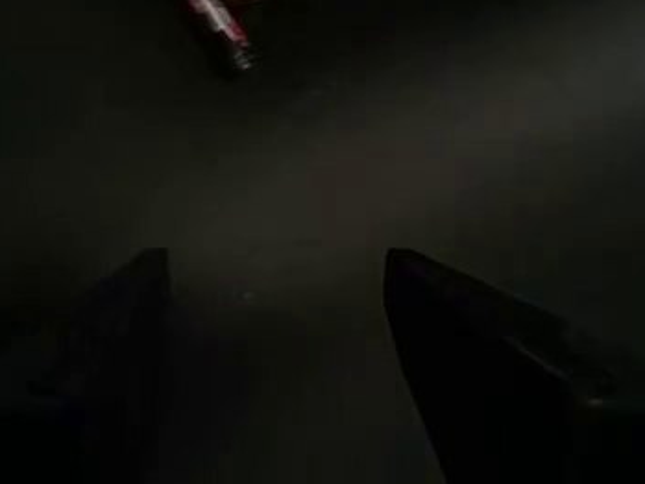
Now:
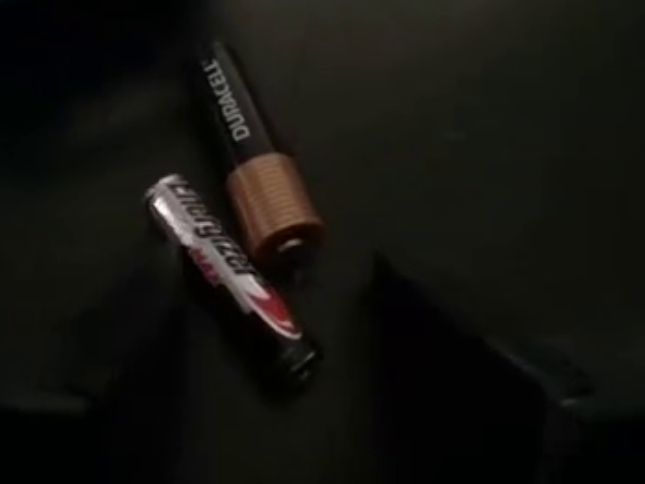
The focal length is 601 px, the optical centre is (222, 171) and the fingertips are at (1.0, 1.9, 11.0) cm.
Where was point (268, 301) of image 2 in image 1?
[231, 24]
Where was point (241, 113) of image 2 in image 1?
out of view
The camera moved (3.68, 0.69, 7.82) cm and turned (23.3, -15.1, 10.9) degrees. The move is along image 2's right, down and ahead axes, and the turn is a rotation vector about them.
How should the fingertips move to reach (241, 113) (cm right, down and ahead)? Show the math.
Same point in image 1: out of view, so can't triangulate
Estimated depth ≈ 11.9 cm
Right of the camera = (x - centre x) * depth / focal length = (241 - 222) * 11.9 / 601 = 0.4 cm
Down from the camera = (y - centre y) * depth / focal length = (113 - 171) * 11.9 / 601 = -1.1 cm
Offset = (right, down, depth) - fingertips = (0.4, -1.1, 11.9) - (1.0, 1.9, 11.0) = (-0.6, -3.0, 0.9) cm
Between the fingers? no
